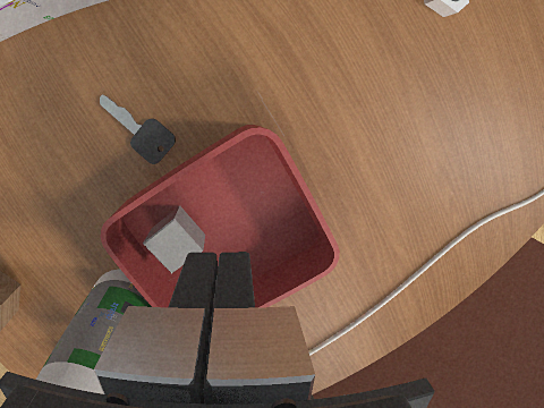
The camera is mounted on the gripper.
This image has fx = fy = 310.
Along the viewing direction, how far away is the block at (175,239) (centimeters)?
~16.3 centimeters
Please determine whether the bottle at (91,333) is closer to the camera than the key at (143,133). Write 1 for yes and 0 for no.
1
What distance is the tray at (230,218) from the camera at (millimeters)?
~191 millimeters
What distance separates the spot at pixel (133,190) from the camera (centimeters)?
~17.9 centimeters
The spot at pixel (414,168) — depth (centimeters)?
~20.3 centimeters
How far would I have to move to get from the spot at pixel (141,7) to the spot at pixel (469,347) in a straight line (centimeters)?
~68.7 centimeters
